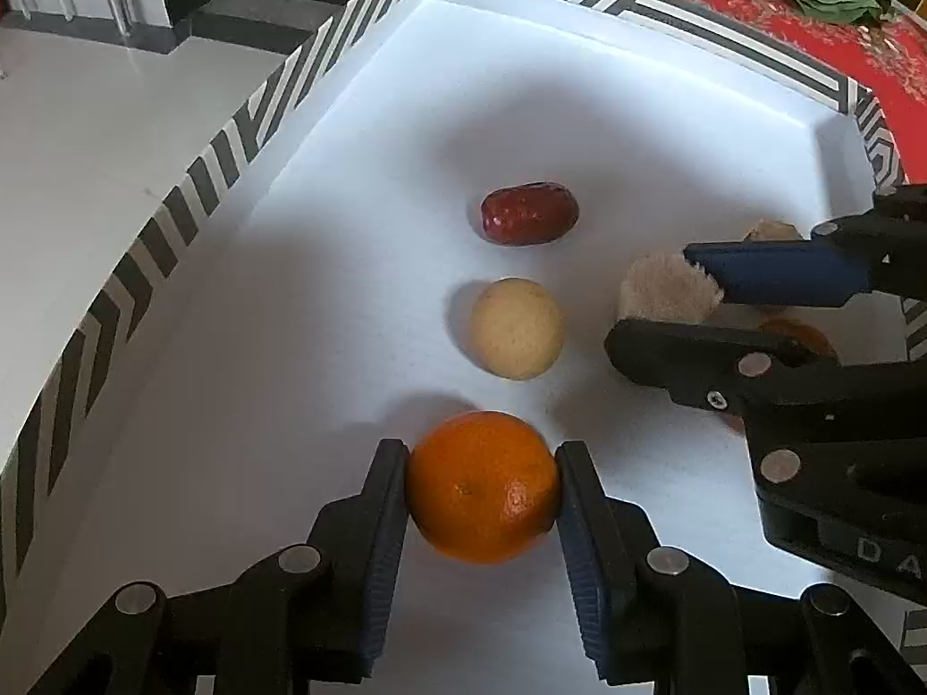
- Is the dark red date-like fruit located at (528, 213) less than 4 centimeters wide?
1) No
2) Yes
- 2) Yes
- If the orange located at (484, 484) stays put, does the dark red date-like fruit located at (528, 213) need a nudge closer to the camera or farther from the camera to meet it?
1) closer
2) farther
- 1) closer
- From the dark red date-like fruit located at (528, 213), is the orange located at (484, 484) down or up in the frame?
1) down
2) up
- 1) down
